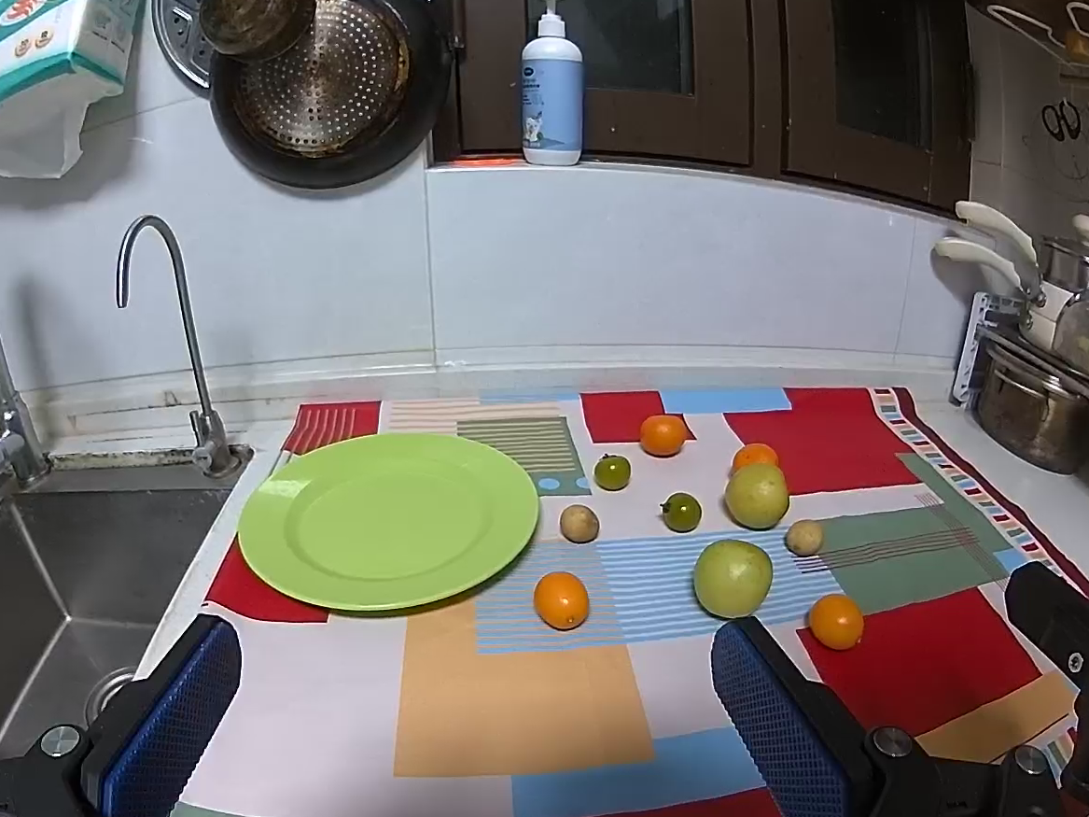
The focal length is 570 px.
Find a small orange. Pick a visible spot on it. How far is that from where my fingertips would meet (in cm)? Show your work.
Where the fingertips would meet: pixel (474, 606), depth ≈ 13.1 cm
Small orange: pixel (563, 604), depth ≈ 31.9 cm
Ahead = object depth − fingertip depth = 31.9 − 13.1 = 18.8 cm
Right of the fingertips ≈ 5.0 cm
Down from the fingertips ≈ 4.9 cm
Distance = √(ahead² + right² + down²) = √(18.8² + 5.0² + 4.9²) = 20.1 cm
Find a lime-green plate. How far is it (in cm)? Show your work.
Location: (381, 520)
Edges: (238, 535), (539, 508)
Span in pixels = √((539 − 238)² + (535 − 508)²) = 302 px
Actual span ≈ 21.8 cm
Distance from the camera = focal length × actual span ÷ span in pixels = 570 × 21.8 ÷ 302 = 41.1 cm
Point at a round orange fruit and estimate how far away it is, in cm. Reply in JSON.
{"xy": [661, 435], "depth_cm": 49.0}
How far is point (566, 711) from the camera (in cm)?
27.6
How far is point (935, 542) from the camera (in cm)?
36.5
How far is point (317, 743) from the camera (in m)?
0.26
